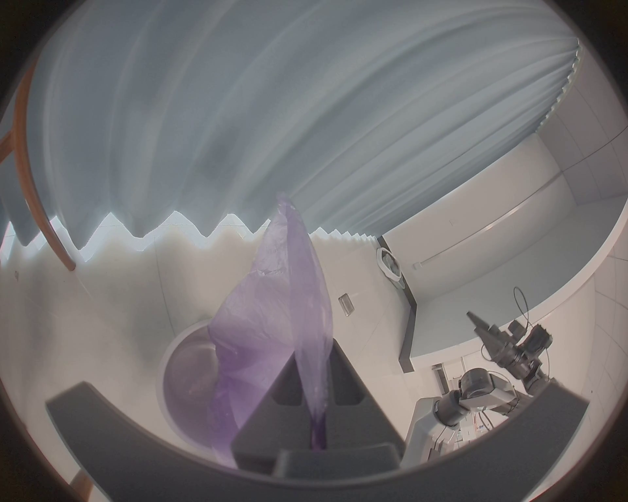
### How much distance separates the camera from the point at (x=433, y=138)?
It's roughly 52.9 cm from the lens.

### Seen from the camera, which is farther off, the point at (x=440, y=232) or the point at (x=303, y=155)?
It would be the point at (x=440, y=232).

### How far away does the point at (x=214, y=222) sit from the point where this was shot?
44.7 cm.

### Estimate the camera's range to the point at (x=439, y=231).
The point at (x=439, y=231) sits about 155.0 cm away.

### Less than 300 cm from the camera: is that where the point at (x=404, y=321) is? True or false?
True.

### distance from camera to the point at (x=267, y=115)?
It's roughly 24.7 cm from the lens.

